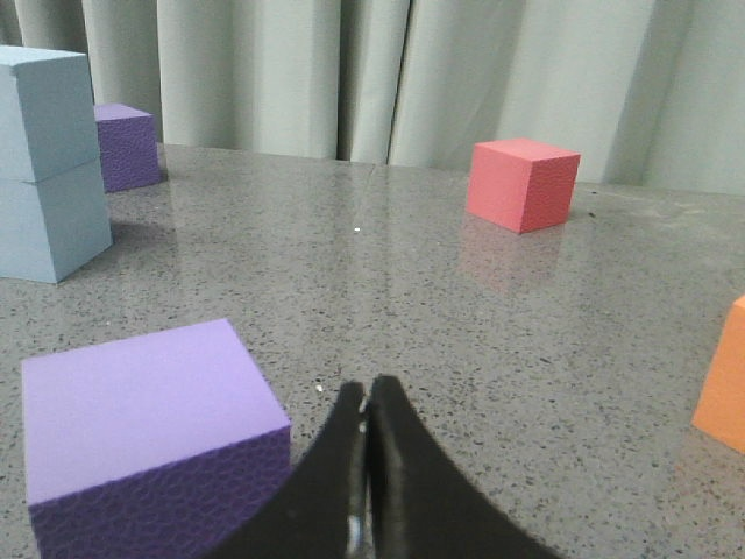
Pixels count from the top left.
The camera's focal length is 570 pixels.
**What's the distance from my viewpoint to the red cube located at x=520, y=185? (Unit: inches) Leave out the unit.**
17.6

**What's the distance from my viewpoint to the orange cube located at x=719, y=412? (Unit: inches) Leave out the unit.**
9.7

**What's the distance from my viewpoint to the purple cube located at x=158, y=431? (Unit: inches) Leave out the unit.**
5.7

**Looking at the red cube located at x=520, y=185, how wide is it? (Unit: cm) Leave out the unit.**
8.4

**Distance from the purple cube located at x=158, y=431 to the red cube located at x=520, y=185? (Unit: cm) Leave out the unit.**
36.1

